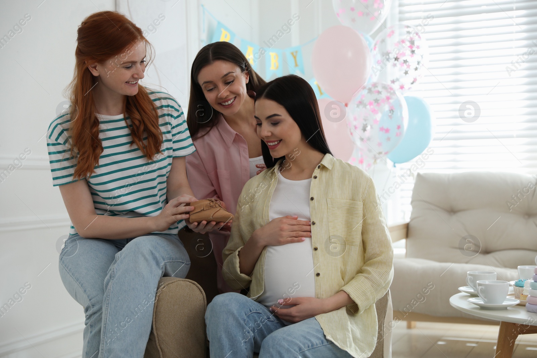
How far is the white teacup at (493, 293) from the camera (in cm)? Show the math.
Opposite edges: (477, 290), (508, 290)
Physical size ~ 10.7 cm
Size in pixels = 508 - 477 = 31 px
Focal length ~ 440 px
Distance from the camera = focal length * physical size / size in pixels = 440 * 10.7 / 31 = 151.9 cm
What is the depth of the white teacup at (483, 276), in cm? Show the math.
Opposite edges: (465, 279), (496, 279)
Physical size ~ 11.6 cm
Size in pixels = 496 - 465 = 31 px
Distance from the camera = focal length * physical size / size in pixels = 440 * 11.6 / 31 = 164.6 cm
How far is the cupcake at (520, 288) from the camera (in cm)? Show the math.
Opposite edges: (520, 279), (520, 299)
Physical size ~ 7.4 cm
Size in pixels = 299 - 279 = 20 px
Distance from the camera = focal length * physical size / size in pixels = 440 * 7.4 / 20 = 162.8 cm
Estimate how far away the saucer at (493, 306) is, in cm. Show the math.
Opposite edges: (467, 301), (519, 302)
Physical size ~ 17.7 cm
Size in pixels = sqrt((519 - 467)**2 + (302 - 301)**2) = 52 px
Distance from the camera = focal length * physical size / size in pixels = 440 * 17.7 / 52 = 149.8 cm
